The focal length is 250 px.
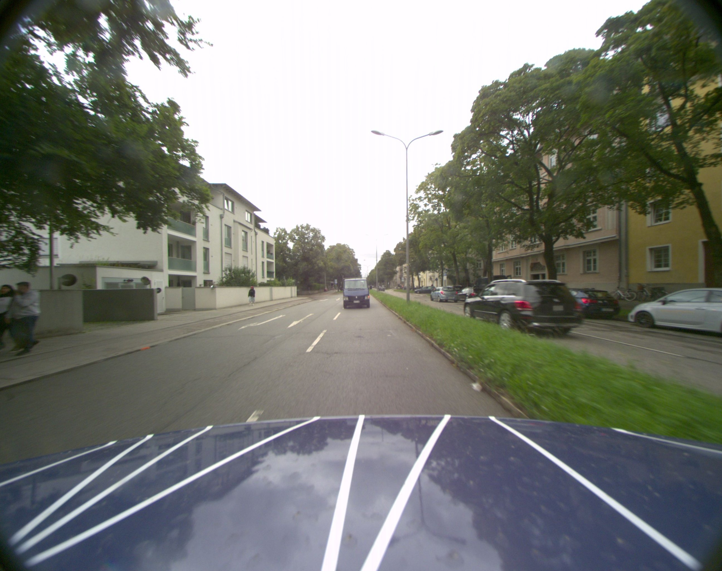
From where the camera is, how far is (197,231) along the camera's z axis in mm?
21242

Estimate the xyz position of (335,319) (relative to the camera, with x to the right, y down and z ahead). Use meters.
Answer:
(-1.34, 1.58, 12.64)

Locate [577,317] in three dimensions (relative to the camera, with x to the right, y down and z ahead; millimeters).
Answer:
(4836, 654, 5701)

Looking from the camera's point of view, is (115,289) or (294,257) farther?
(294,257)

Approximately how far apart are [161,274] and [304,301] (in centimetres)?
1516

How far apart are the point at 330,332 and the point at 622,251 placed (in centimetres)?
2343

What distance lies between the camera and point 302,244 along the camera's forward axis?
1945 inches

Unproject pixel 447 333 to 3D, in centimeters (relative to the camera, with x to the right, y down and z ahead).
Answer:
(213, 112, 634)

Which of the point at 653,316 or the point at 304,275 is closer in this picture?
the point at 653,316

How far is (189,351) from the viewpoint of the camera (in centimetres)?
728

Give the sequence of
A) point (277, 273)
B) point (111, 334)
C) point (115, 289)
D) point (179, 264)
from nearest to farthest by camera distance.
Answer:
point (111, 334) → point (115, 289) → point (179, 264) → point (277, 273)

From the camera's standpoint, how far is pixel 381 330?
933 cm

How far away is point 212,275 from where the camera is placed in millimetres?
23376

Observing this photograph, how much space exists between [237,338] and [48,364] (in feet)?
13.7

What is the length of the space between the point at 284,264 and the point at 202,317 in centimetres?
3267

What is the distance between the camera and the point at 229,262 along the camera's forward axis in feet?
86.8

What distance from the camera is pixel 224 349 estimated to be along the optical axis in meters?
7.37

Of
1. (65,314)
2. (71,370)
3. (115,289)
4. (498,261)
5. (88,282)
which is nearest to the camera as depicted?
(71,370)

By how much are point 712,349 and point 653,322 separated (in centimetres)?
251

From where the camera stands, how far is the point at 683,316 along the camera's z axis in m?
8.03

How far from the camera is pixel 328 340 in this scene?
7999 mm

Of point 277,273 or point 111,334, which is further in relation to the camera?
point 277,273

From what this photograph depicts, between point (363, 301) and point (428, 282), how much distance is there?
61087mm
